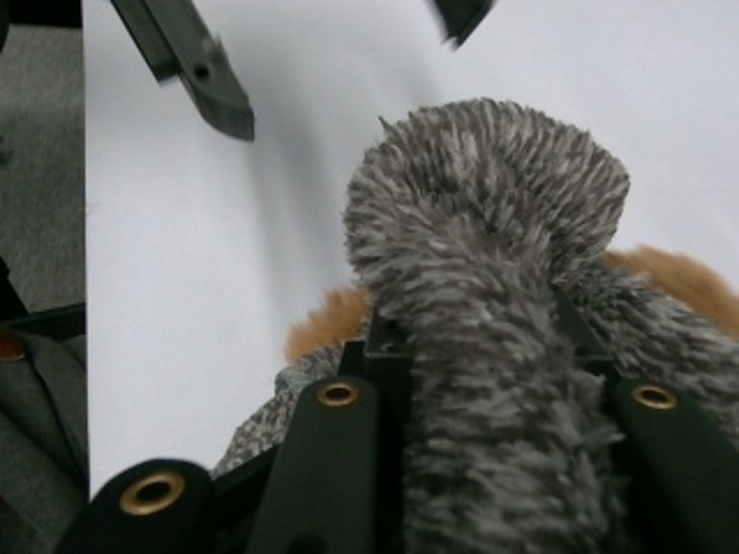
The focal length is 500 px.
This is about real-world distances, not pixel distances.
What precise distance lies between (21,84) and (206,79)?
4.914 feet

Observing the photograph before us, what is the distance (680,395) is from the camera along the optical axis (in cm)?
6.7

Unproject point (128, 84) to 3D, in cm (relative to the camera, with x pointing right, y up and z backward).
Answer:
(-13.2, 10.7, -28.9)

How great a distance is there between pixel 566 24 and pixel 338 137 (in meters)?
0.19

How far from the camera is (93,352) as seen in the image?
20.8cm

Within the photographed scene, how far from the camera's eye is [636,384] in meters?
0.07

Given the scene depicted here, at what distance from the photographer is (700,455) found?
5.6cm

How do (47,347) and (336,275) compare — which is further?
(47,347)

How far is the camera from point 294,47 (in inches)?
12.19

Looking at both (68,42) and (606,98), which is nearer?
(606,98)

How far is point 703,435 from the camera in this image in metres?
0.06

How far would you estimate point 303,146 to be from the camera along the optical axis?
0.880 ft

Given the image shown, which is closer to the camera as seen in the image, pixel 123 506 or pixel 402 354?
pixel 123 506

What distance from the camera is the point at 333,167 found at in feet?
0.86

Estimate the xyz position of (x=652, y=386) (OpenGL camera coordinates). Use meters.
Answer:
(0.041, -0.016, -0.070)

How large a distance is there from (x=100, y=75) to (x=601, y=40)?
0.31 meters

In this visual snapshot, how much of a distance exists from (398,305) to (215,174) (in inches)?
7.81

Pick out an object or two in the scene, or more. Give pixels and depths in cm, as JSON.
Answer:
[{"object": "fuzzy grey knitted garment", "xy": [481, 303], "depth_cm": 7.5}]
